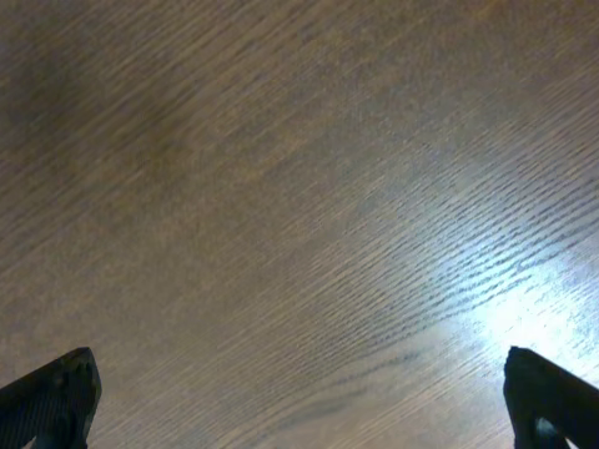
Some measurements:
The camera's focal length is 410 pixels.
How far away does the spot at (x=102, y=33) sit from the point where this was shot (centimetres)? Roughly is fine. Approx. 18cm
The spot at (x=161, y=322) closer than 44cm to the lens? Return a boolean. True
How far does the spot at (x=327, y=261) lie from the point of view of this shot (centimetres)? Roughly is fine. Approx. 21cm
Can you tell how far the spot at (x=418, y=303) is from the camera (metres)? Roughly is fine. Approx. 0.22m
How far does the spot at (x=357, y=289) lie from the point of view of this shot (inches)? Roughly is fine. Approx. 9in
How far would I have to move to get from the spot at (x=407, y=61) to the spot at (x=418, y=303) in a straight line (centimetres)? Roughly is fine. Approx. 13cm
